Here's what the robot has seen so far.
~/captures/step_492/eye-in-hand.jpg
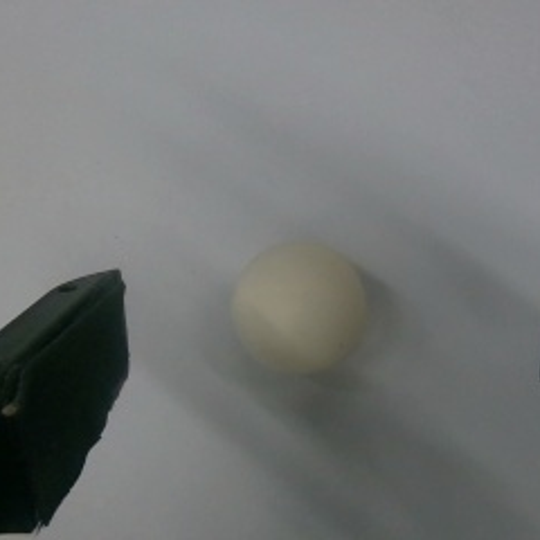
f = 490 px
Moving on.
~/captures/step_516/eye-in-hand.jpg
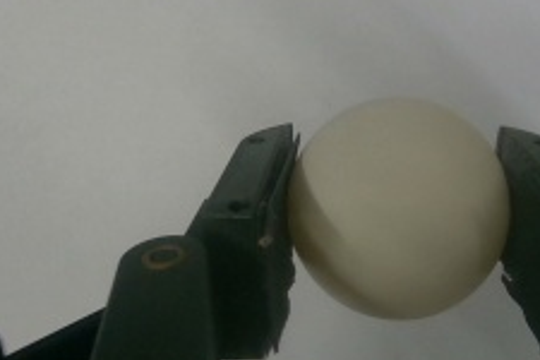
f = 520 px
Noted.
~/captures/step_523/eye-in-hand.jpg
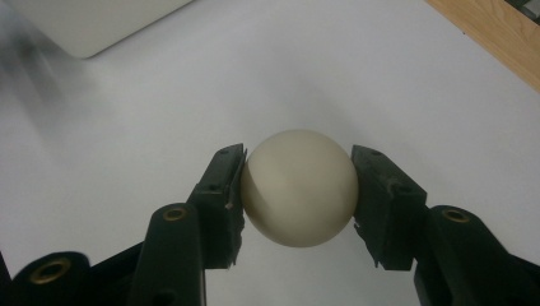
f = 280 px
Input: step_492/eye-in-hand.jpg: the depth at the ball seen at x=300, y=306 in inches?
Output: 5.3 inches
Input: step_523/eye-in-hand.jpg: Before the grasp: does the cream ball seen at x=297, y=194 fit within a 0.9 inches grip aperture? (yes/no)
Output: No
